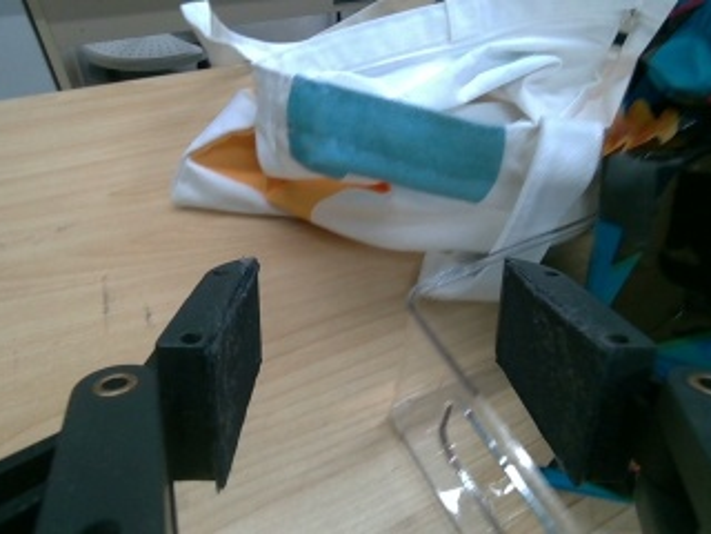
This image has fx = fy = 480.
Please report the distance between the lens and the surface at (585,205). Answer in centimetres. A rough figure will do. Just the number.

19

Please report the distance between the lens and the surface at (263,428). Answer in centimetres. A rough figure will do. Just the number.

21

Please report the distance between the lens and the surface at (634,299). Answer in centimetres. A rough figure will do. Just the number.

18

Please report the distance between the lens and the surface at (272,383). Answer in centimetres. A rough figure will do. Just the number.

22

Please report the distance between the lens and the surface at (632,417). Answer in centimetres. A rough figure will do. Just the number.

7

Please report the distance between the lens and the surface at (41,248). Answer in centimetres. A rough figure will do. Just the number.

28

